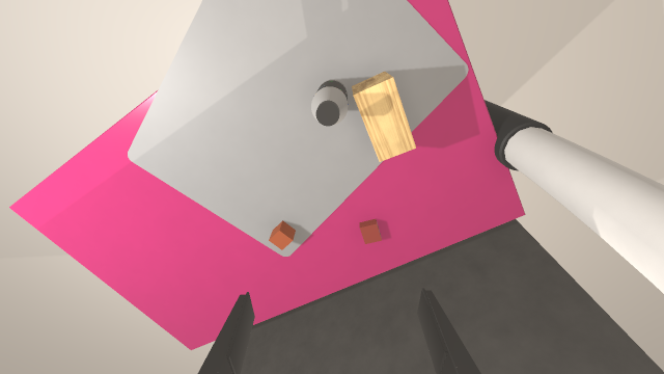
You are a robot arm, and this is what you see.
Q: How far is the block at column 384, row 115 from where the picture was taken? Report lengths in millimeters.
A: From the viewpoint of this photo, the block at column 384, row 115 is 405 mm away.
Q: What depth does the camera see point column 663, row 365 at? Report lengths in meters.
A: From where the picture was taken, point column 663, row 365 is about 1.753 m away.
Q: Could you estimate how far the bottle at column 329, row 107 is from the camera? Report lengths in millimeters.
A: The depth of the bottle at column 329, row 107 is 350 mm.
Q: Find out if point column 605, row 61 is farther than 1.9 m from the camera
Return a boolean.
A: False
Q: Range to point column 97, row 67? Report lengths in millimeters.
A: In this image, the depth of point column 97, row 67 is roughly 1084 mm.
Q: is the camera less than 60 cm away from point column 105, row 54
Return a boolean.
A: False
